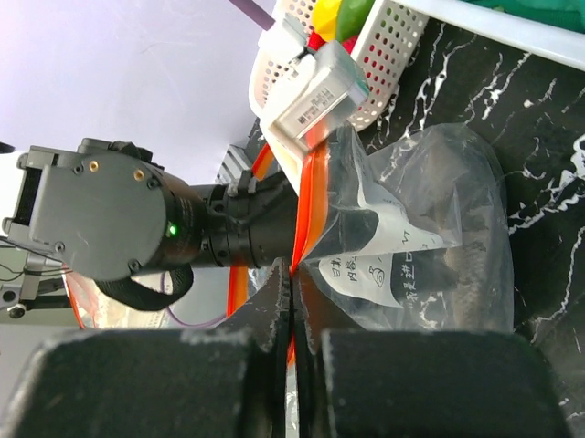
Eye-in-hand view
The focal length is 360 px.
camera distance point (453, 313) minus point (52, 176): 0.08m
measured depth of point (376, 145): 0.41m
more distant of point (45, 296) / point (250, 43): point (45, 296)
d(point (45, 296), point (52, 176)): 1.29m
camera depth of point (517, 305): 0.26m
point-to-point distance point (517, 305)–point (376, 145): 0.22m
point (451, 150) depth estimate: 0.30m
